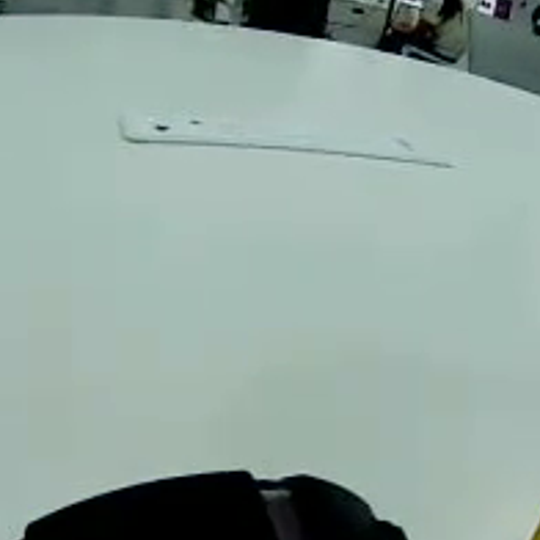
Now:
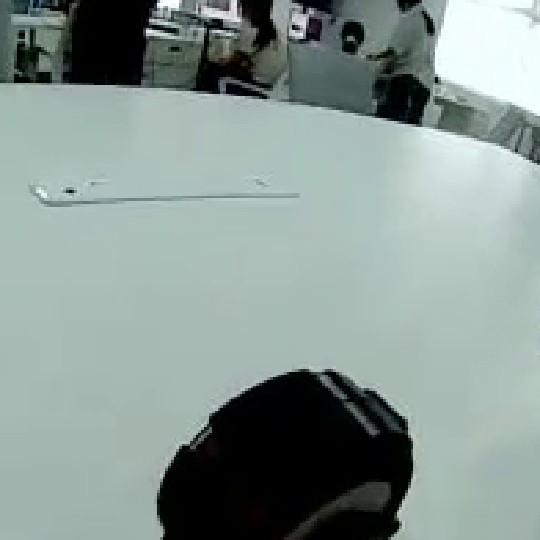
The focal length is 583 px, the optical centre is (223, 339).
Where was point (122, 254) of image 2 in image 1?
[187, 208]
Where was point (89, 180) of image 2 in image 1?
[189, 118]
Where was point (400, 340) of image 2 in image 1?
[529, 372]
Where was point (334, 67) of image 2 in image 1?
[516, 45]
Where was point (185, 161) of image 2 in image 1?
[319, 111]
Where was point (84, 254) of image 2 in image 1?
[138, 203]
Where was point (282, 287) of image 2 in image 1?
[387, 275]
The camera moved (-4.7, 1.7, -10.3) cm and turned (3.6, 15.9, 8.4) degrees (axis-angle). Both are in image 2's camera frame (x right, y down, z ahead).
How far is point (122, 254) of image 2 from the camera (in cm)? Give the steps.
Match in image 1: (187, 208)
Lens distortion: small
Corrected for the turn = (187, 208) rotated by (-3.6, -15.9, -8.4) degrees = (2, 258)
Disparity in x = 2 - 122 = -120 px
Pixels from centre = 2 - 223 = -221 px
Depth = (focal length * move right - pixels from centre * move ahead) / disparity = (583 * (-4.7) - (-221) * (-10.3)) / (-120) = (-2740.1 - 2276.3) / (-120) = -5016.4 / (-120) = 41.8 cm
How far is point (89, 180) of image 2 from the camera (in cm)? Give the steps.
Match in image 1: (189, 118)
Lens distortion: too large to triangulate
Depth: about 54.9 cm
